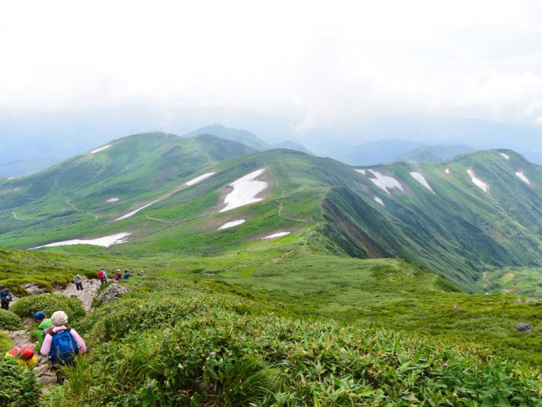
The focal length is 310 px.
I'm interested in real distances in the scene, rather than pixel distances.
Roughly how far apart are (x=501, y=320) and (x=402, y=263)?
49.6m

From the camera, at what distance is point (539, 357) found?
836 inches

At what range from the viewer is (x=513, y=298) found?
1786 inches

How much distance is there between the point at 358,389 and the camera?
639cm

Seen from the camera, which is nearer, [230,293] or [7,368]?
[7,368]

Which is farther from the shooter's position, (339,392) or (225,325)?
(225,325)

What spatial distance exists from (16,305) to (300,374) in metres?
24.2

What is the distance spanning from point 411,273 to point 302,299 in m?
30.7

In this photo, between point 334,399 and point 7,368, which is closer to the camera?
point 334,399

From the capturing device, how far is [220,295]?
30488 mm

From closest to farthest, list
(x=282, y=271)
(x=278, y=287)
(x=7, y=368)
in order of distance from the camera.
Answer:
(x=7, y=368), (x=278, y=287), (x=282, y=271)

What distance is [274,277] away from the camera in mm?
67337

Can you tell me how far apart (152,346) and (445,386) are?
22.9 feet

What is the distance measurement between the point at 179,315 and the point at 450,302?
4413cm

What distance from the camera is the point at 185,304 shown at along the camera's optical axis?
536 inches

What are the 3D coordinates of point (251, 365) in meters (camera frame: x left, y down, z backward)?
(0.49, 3.94, -7.46)

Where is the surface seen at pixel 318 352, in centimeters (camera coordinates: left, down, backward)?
(-119, 377, -780)

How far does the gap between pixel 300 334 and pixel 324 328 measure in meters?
1.18

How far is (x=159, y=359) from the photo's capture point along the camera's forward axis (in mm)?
7557

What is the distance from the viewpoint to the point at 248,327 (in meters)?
9.71

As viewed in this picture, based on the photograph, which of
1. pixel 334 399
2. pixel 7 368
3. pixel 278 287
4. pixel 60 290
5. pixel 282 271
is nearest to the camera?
pixel 334 399

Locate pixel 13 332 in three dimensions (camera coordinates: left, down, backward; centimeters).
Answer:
(1532, 772, -1816)

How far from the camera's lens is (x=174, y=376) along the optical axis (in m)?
7.26
